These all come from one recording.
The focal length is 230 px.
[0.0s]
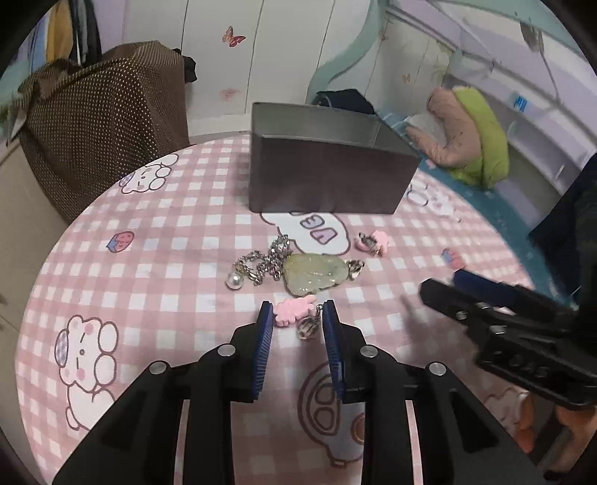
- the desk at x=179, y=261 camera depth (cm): 14
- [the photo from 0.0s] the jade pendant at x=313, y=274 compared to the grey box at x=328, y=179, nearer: jade pendant
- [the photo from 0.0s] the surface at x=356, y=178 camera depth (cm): 18
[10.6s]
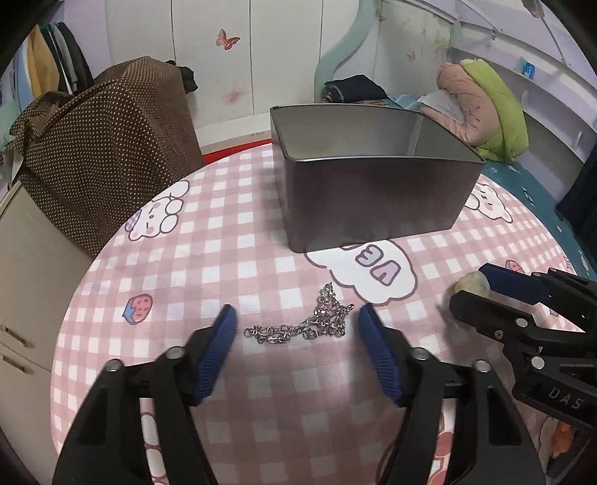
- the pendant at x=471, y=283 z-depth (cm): 12
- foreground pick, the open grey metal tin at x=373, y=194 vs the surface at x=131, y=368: surface at x=131, y=368
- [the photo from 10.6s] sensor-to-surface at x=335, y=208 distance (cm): 13
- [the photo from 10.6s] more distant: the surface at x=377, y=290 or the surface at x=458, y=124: surface at x=458, y=124
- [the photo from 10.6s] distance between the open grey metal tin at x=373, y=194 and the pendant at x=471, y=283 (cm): 9
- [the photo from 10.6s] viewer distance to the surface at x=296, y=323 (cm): 12
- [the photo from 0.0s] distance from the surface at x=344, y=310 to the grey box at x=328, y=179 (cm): 10
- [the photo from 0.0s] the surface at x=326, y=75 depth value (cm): 112
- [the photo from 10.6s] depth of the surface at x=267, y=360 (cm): 11
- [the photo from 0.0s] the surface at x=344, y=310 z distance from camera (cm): 14
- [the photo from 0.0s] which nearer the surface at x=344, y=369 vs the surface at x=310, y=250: surface at x=344, y=369
